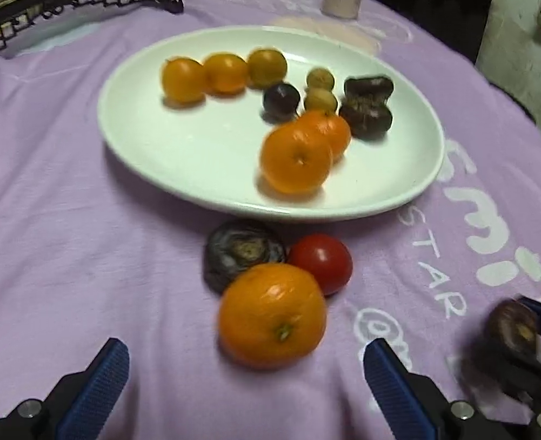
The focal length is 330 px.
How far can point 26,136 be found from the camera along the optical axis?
223mm

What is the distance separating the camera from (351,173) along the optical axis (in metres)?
0.218

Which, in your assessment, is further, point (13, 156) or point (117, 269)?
point (13, 156)

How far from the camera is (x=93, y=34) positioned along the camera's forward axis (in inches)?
15.29

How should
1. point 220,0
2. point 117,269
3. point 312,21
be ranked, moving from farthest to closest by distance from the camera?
1. point 220,0
2. point 312,21
3. point 117,269

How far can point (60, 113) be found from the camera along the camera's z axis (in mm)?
244

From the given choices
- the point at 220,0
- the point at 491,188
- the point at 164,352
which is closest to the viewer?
the point at 164,352

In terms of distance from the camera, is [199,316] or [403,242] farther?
[403,242]

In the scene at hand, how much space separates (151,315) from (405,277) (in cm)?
14.0

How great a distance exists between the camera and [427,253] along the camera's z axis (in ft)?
0.632

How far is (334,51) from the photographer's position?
30.6cm

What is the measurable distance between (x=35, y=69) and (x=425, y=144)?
1.468ft

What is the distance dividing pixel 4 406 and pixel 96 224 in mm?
118

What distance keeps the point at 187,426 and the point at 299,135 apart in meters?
0.153

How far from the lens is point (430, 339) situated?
15.6cm

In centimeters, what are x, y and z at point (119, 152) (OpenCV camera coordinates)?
(-8.2, -3.9, 16.7)

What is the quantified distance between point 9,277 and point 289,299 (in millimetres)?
158

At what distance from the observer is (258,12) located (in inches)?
17.95

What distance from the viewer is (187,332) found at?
0.478ft

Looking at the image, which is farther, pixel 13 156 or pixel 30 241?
pixel 13 156

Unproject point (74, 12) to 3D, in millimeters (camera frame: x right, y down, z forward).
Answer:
(-303, -345, 389)

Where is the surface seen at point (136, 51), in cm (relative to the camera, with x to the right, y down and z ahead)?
(-15.0, -20.0, 32.9)

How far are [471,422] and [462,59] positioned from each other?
53.9 centimetres
